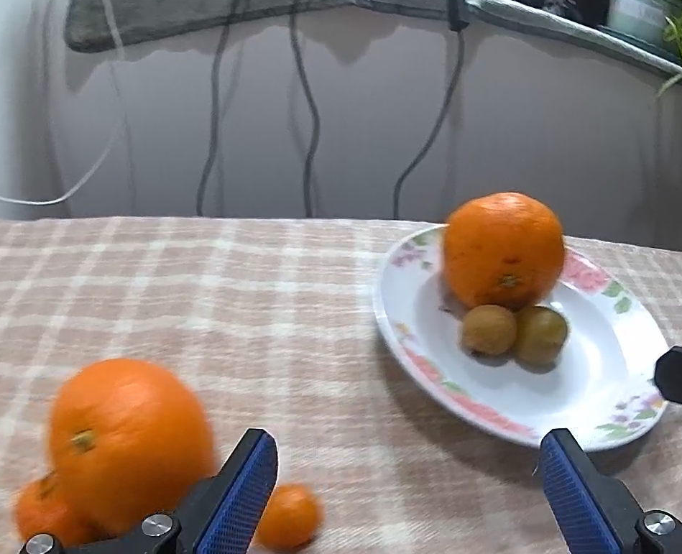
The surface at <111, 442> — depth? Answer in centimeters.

11.3 centimeters.

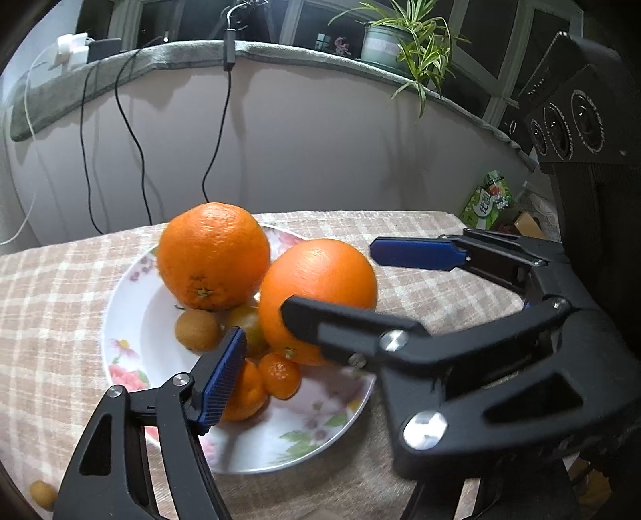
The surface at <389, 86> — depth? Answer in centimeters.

34.4 centimeters.

